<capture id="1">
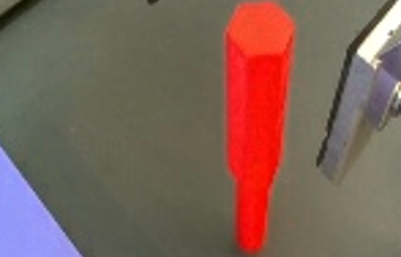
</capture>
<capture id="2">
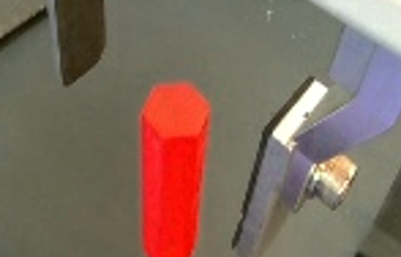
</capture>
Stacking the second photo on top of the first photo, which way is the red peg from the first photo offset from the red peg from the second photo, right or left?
right
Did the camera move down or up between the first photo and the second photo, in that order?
up
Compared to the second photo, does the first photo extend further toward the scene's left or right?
left
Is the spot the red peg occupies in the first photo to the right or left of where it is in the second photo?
right
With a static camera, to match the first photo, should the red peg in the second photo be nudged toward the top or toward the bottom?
toward the top
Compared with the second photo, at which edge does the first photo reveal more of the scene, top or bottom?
bottom
